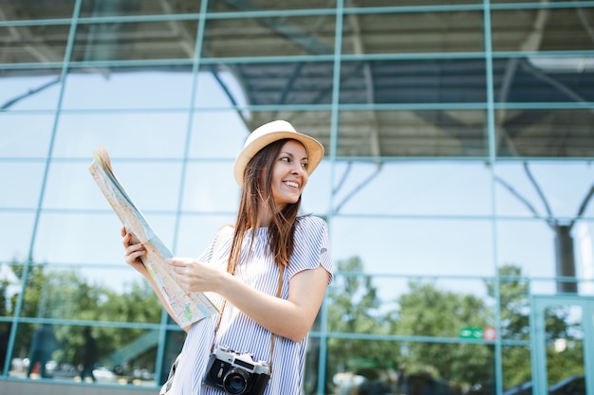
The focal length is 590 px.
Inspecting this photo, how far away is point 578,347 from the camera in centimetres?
971

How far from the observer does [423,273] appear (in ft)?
35.3

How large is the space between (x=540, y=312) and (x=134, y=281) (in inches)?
285

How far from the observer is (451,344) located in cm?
1011

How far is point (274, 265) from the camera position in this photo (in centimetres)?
173

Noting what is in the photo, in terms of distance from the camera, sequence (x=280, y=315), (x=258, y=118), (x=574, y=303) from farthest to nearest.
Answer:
(x=258, y=118) > (x=574, y=303) > (x=280, y=315)

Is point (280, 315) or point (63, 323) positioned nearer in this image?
point (280, 315)

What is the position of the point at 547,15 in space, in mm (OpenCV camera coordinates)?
(4873, -3551, 11547)

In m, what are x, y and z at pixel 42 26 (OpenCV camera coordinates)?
(-5.48, -3.70, 12.75)

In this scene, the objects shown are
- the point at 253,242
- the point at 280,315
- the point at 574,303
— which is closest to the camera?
the point at 280,315

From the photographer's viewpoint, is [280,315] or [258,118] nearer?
[280,315]

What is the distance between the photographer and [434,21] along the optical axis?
38.4 feet

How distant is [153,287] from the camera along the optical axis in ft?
5.86

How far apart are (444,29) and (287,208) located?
10692mm

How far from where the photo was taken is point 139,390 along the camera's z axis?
32.2ft

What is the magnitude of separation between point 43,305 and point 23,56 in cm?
545

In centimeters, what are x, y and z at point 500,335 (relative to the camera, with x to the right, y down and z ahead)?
(338, 230, 984)

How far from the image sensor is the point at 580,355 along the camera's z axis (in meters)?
9.65

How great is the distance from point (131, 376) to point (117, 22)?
7345mm

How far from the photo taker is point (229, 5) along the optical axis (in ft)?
40.7

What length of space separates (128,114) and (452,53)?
21.6 ft

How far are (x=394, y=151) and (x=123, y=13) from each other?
6.52 m
